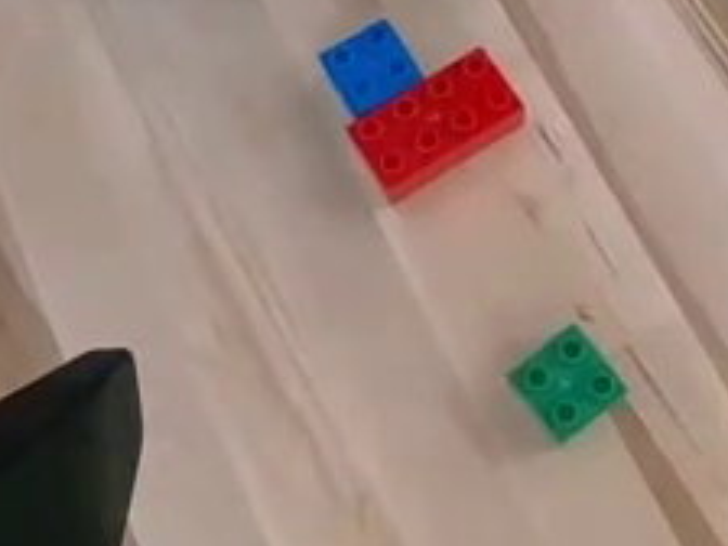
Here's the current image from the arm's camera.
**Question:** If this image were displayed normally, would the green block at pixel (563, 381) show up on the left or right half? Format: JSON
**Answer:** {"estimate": "right"}

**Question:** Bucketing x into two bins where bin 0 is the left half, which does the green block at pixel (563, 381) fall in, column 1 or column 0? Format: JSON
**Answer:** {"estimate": "column 1"}

